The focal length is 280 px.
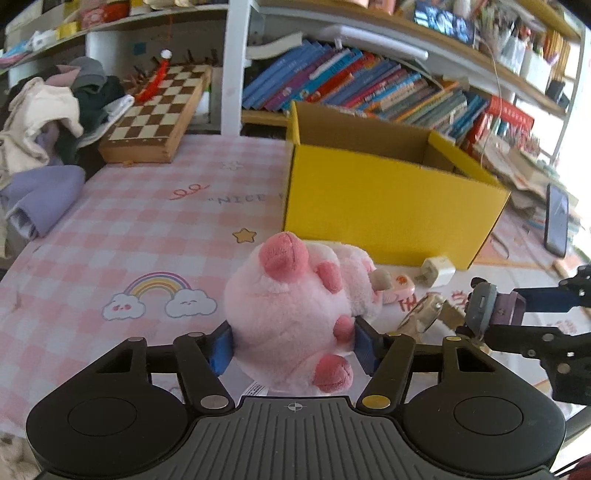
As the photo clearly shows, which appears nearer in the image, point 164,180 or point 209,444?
point 209,444

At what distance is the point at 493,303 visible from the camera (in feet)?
0.481

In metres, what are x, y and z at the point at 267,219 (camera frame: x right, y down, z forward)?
(-0.034, -0.041, 0.325)

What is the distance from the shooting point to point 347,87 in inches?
21.74

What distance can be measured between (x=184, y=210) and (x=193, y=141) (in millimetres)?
258

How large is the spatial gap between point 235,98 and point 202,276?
424 mm

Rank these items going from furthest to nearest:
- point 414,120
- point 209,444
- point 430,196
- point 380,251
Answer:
point 414,120 > point 380,251 > point 430,196 > point 209,444

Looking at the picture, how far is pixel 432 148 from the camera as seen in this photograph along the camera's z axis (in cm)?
38.3

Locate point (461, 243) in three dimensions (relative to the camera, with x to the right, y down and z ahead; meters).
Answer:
(0.187, -0.013, 0.273)

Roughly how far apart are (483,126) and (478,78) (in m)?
0.197

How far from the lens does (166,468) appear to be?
36mm

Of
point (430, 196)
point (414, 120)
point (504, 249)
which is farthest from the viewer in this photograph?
point (414, 120)

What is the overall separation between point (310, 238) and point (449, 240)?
156mm

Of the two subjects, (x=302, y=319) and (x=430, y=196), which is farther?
(x=430, y=196)

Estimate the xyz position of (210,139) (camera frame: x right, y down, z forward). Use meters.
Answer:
(-0.178, -0.237, 0.515)

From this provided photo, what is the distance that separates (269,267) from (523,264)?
0.454 metres

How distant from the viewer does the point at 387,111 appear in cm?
59.3

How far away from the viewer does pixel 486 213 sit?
0.246 m

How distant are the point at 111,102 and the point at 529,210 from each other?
0.974 meters

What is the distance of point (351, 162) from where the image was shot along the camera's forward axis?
8.29 inches

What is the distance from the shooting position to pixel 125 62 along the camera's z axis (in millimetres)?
575

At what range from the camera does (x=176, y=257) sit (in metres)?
0.259

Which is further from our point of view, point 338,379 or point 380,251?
point 380,251
